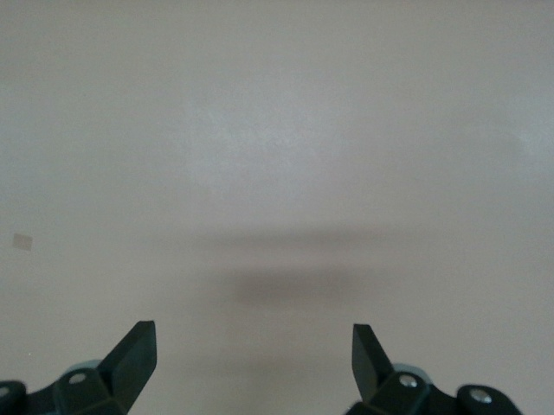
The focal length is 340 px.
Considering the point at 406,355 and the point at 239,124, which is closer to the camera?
the point at 239,124

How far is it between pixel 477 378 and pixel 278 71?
628 millimetres

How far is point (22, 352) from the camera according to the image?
1.841 feet

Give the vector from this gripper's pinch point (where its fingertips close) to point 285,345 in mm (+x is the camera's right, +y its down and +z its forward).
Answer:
(21, 174, 407)

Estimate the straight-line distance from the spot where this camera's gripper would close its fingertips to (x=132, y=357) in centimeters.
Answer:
5.9

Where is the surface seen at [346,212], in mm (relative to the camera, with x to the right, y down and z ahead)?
(111, 6, 553)

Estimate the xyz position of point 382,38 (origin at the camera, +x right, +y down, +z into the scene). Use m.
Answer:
(0.164, -0.271, 0.528)

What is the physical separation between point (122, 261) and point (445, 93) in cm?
59.5

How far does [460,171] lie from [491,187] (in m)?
0.059

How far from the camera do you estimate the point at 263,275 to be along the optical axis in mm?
559

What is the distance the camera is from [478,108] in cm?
54.2

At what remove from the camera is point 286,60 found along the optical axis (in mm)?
528

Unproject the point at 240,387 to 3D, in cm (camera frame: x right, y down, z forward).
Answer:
(-6.8, 31.0, 57.6)

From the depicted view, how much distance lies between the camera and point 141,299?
55.8 centimetres

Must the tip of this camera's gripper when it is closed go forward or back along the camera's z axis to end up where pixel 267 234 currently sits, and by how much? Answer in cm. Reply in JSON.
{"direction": "forward", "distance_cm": 38.9}

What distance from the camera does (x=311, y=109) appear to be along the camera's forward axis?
536mm

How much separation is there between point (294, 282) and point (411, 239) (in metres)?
0.208

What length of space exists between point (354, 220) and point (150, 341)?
449 millimetres

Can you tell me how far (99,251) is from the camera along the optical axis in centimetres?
54.9

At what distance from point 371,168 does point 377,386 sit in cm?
46.7

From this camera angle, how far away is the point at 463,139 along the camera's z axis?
1.792ft

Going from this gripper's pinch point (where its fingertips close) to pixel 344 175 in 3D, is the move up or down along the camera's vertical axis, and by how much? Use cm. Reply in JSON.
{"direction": "up", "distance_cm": 11.5}

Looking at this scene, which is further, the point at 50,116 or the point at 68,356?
the point at 68,356

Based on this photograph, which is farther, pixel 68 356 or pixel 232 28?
pixel 68 356

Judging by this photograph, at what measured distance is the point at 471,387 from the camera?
9.8cm
